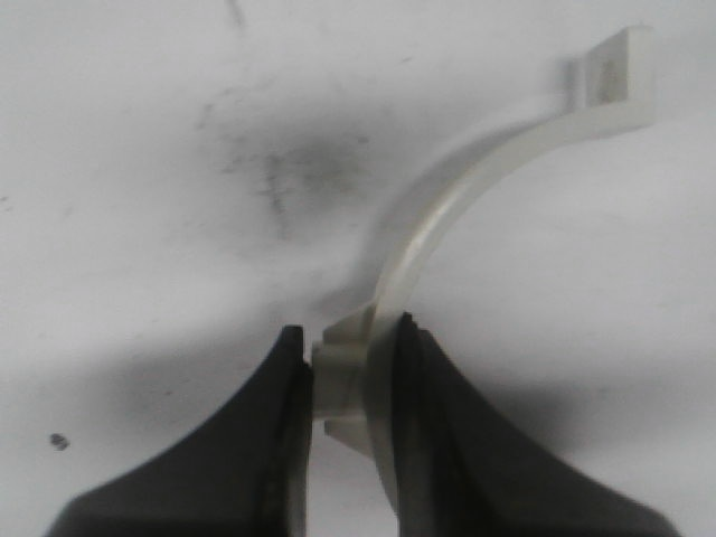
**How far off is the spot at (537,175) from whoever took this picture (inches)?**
~5.9 in.

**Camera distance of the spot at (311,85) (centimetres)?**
~14.3 cm.

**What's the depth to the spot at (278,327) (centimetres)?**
~14.8 cm.

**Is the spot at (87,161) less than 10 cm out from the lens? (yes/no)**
No.

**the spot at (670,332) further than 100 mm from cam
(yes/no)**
Yes.

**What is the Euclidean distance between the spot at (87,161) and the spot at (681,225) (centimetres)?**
~16.0 cm.

